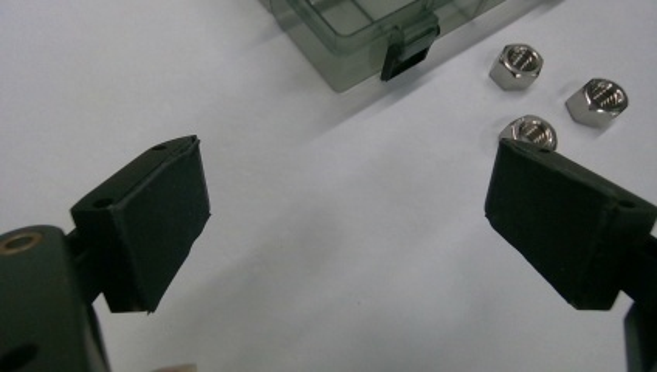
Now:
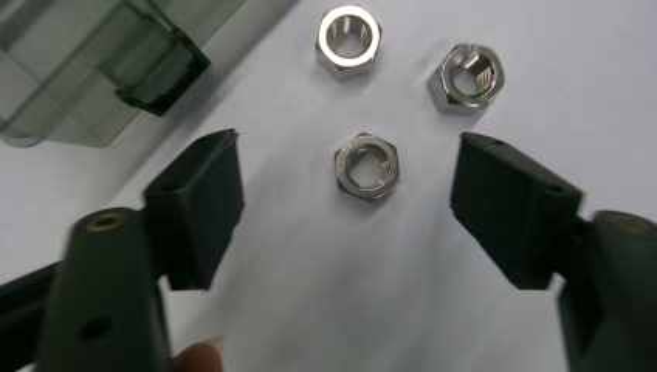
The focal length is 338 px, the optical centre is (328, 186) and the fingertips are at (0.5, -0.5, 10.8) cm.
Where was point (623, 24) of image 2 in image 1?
out of view
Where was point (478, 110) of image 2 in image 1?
[607, 121]
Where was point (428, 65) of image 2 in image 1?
[567, 92]
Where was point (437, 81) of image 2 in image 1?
[580, 96]
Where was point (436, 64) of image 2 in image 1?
[572, 92]
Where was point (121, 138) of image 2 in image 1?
[350, 91]
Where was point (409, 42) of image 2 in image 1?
[554, 77]
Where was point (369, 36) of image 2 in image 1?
[534, 63]
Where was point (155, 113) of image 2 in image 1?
[382, 79]
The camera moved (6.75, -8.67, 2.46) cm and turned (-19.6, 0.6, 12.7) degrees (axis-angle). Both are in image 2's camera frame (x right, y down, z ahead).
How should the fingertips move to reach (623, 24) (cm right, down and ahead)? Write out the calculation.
Match in image 1: out of view, so can't triangulate
Depth by eye ≈ 12.2 cm
Right of the camera ≈ 10.8 cm
Down from the camera ≈ -5.9 cm
From the fingertips = (right, down, depth) - fingertips = (10.8, -5.9, 12.2) - (0.5, -0.5, 10.8) = (10.3, -5.4, 1.4) cm
Between the fingers? no
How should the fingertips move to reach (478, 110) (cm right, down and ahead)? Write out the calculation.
Match in image 1: (607, 121)
Lens distortion: small
With the camera's turn undone = (607, 121) rotated by (19.6, -0.6, -12.7) degrees = (611, -86)
Shift in y = -86 - 110 = -196 px
Pixels from centre = -86 - 186 = -272 px
Depth = (focal length × move down - pixels from centre × move ahead) / shift = (338 × (-8.67) - (-272) × 2.46) / (-196) = (-2930.46 - (-669.12)) / (-196) = -2261.34 / (-196) = 11.5 cm
Right of the camera = (x - centre x) × depth / focal length = (478 - 328) × 11.5 / 338 = 5.1 cm
Down from the camera = (y - centre y) × depth / focal length = (110 - 186) × 11.5 / 338 = -2.6 cm
From the fingertips = (right, down, depth) - fingertips = (5.1, -2.6, 11.5) - (0.5, -0.5, 10.8) = (4.6, -2.1, 0.7) cm
Between the fingers? no
